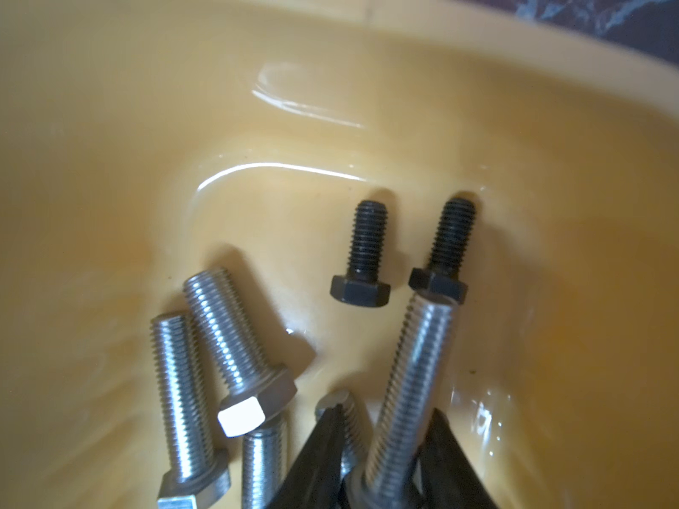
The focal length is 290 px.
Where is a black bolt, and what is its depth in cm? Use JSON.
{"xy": [356, 289], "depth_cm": 9.2}
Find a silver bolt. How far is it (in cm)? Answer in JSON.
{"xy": [195, 485], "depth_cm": 10.0}
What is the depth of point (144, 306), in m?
0.101
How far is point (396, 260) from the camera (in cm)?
10.6
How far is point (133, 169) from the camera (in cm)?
8.0
